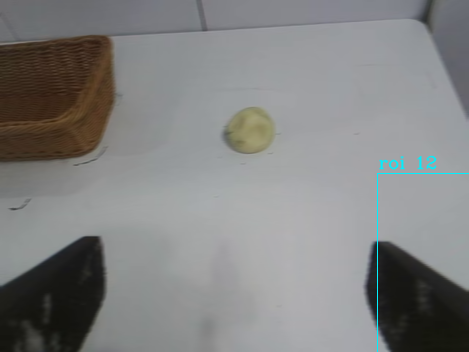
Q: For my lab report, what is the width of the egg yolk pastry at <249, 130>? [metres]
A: About 0.07 m
